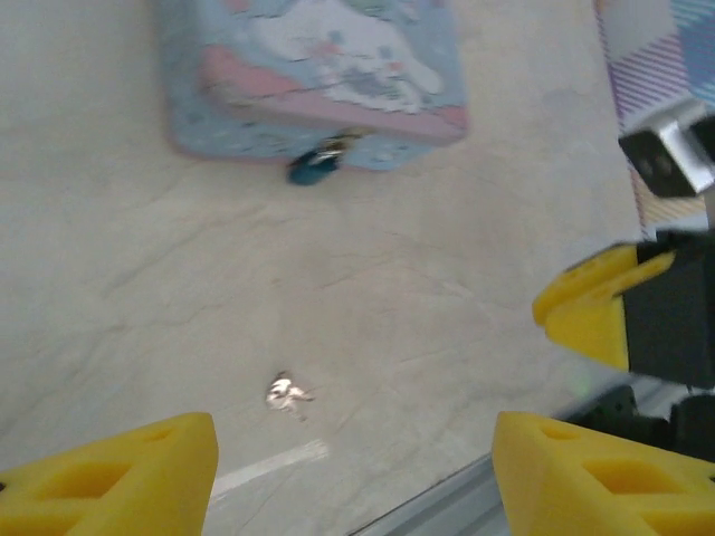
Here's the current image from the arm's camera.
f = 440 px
What is the fingertip distance to the tin at (313, 67)?
(A) 182 mm (B) 90 mm (C) 44 mm
A
my fingertips and the padlock at (318, 166), less than 100 mm apart?
(A) Yes (B) No
B
How far should you strafe to line up with the key at (288, 391)?
(A) right 38 mm (B) left 38 mm
B
How far ahead of the fingertips is the key at (288, 391), measured along the gripper's pointing direction?
(A) 243 mm (B) 136 mm (C) 43 mm (D) 76 mm
B
